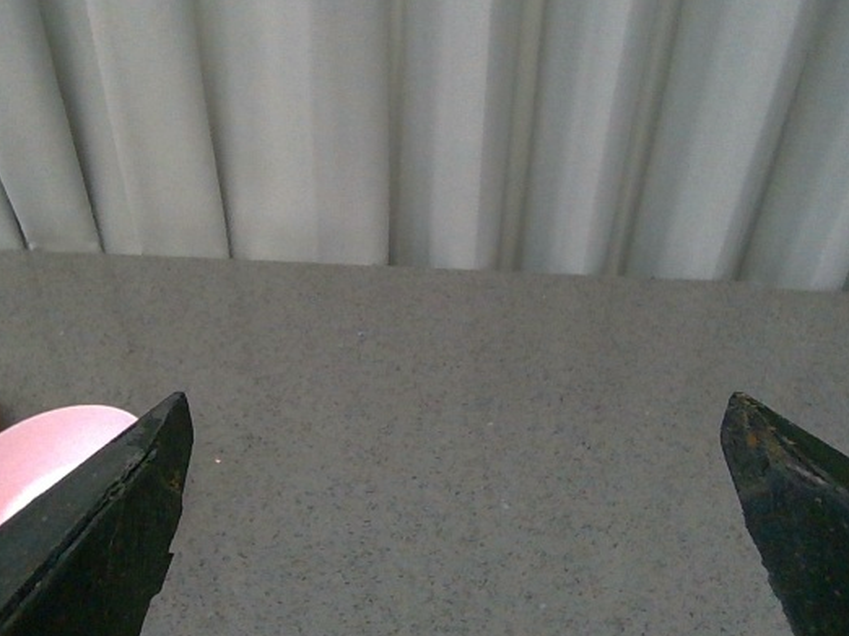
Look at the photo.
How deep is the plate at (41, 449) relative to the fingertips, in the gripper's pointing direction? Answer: approximately 23.5 centimeters
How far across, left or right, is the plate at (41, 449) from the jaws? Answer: 24.4 centimeters to the left
